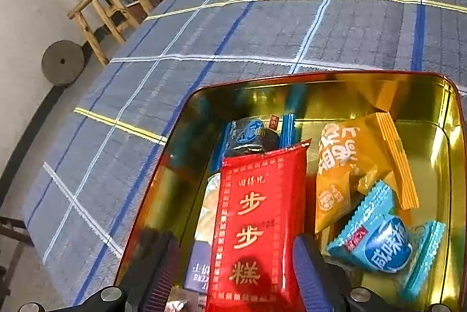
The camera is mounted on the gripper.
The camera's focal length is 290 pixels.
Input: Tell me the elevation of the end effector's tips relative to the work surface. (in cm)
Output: 5.4cm
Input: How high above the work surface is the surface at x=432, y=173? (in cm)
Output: 0.0cm
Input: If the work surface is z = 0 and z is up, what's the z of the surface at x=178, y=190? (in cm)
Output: 2.7cm
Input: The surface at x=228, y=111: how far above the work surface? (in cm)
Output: 2.5cm
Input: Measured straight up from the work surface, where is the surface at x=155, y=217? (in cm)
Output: 3.8cm
